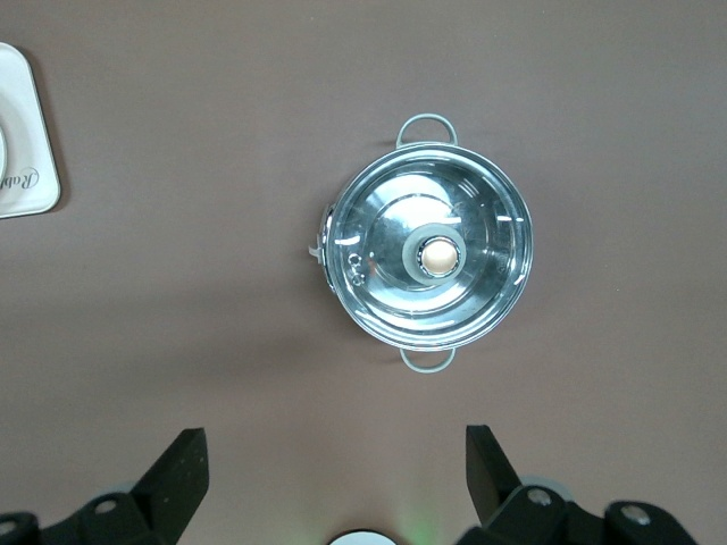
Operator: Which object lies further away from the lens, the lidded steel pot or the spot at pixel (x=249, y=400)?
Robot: The spot at pixel (x=249, y=400).
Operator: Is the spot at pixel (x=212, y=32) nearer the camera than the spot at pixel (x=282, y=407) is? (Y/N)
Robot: Y.
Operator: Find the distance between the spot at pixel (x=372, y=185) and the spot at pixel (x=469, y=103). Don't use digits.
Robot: Twenty-one centimetres.
